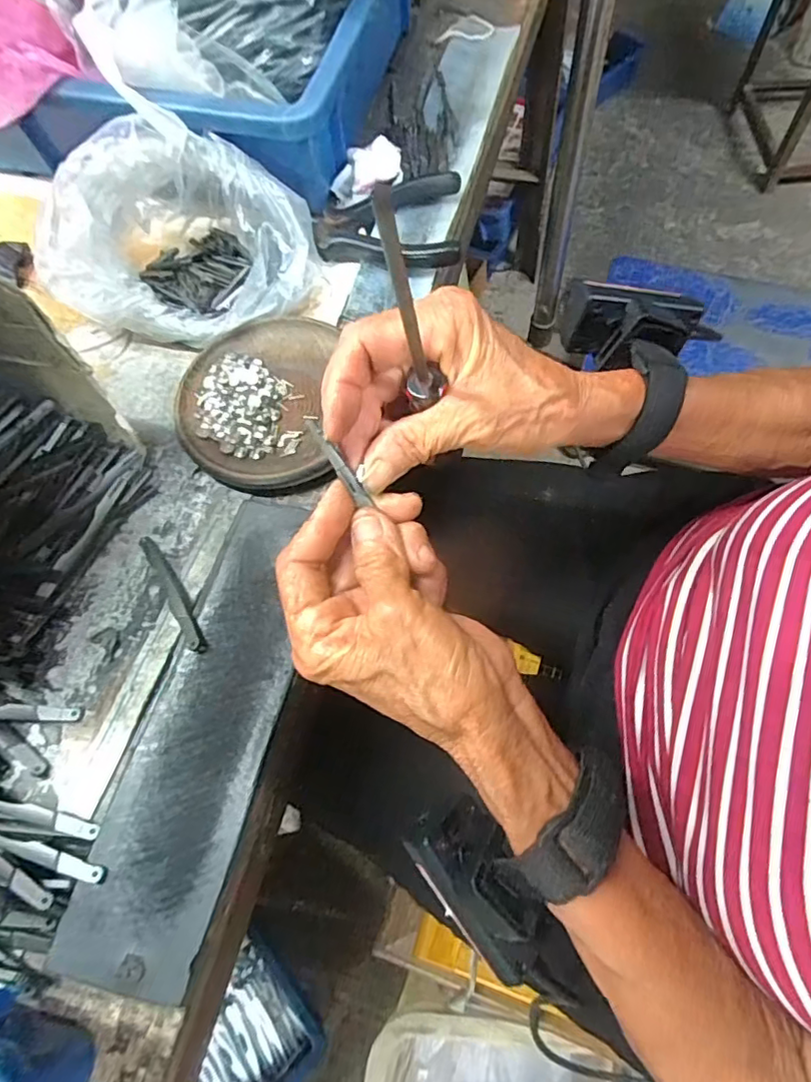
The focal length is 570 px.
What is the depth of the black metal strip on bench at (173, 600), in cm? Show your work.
Opposite edges: (147, 536), (203, 654)
Physical span ≈ 6.6 cm
Span in pixels = √((203 − 147)² + (654 − 536)²) = 131 px
Distance = focal length × physical span / span in pixels = 570 × 6.6 / 131 = 28.7 cm
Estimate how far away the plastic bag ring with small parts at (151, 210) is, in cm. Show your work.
Opposite edges: (34, 249), (317, 249)
Physical span ≈ 16.9 cm
Span in pixels = 317 − 34 = 283 px
Distance = focal length × physical span / span in pixels = 570 × 16.9 / 283 = 34.0 cm
